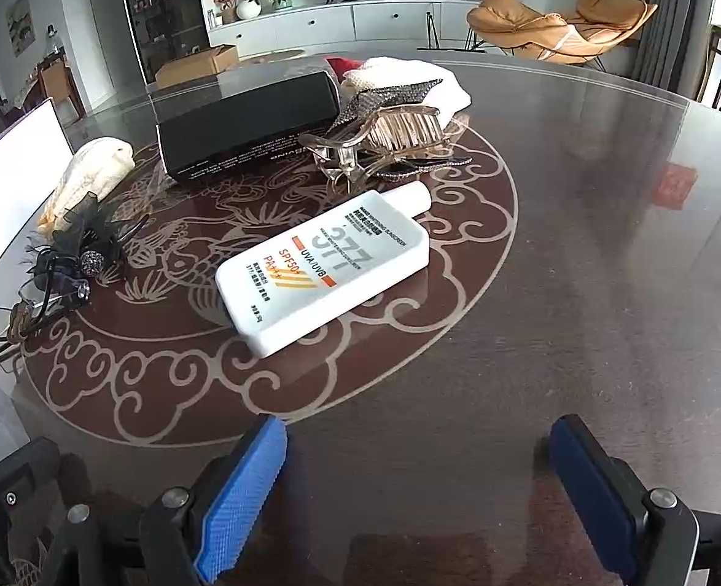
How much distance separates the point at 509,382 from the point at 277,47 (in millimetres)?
3094

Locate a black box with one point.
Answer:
[250, 131]

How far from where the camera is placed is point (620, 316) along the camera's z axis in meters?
0.135

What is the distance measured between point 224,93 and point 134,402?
40.2cm

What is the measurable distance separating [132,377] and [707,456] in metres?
0.242

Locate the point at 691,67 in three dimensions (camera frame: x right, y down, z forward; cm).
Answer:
(185.1, -141.6, 126.7)

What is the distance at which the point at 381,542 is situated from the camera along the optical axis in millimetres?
95

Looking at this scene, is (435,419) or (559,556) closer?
(559,556)

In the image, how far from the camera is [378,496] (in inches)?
4.13

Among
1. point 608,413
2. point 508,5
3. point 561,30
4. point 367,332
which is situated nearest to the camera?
point 608,413

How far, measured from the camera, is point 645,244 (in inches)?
6.42

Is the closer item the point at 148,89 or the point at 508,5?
the point at 508,5

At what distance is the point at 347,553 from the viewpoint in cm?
9.4

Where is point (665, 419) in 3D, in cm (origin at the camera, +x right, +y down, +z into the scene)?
(11.3, 4.7, 10.2)

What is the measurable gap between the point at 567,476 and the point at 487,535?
3.0 cm

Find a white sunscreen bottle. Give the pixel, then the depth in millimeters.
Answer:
(327,271), 148 millimeters

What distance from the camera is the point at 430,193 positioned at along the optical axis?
0.202 metres

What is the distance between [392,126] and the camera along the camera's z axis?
175 millimetres

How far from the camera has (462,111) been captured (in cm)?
28.1
